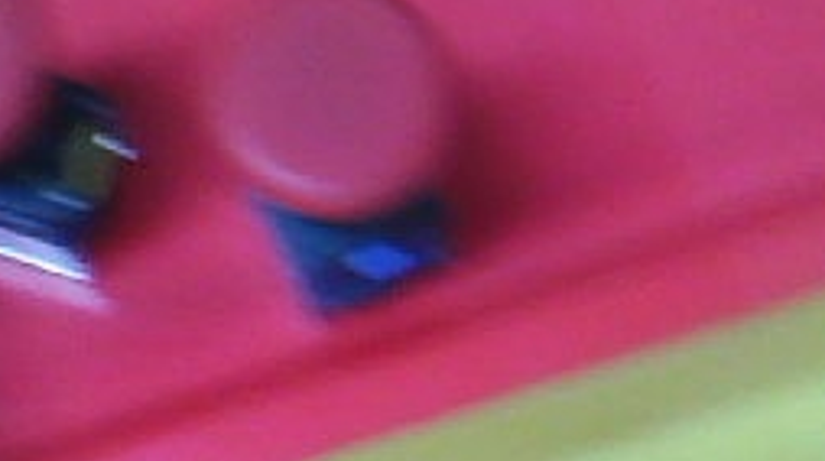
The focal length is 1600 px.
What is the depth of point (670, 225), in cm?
31.3
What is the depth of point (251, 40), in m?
0.249
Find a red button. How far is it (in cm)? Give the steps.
Pixel: (332, 105)
Edge pixels: (215, 99), (449, 99)
Apparent size = 449 - 215 = 234 px
Physical size: about 3.6 cm
Depth = focal length * physical size / apparent size = 1600 * 3.6 / 234 = 24.6 cm
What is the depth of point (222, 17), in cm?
33.3
